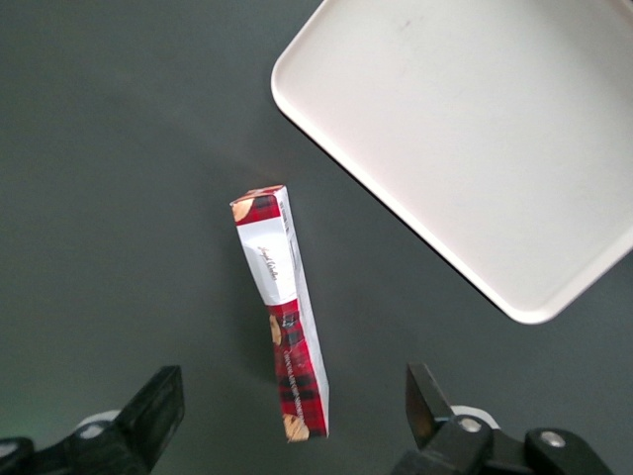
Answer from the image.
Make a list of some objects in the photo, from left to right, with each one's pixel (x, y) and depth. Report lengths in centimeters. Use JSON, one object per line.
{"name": "red plaid cookie box", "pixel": [265, 229], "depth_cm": 34.2}
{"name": "white plastic tray", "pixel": [499, 132], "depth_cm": 39.2}

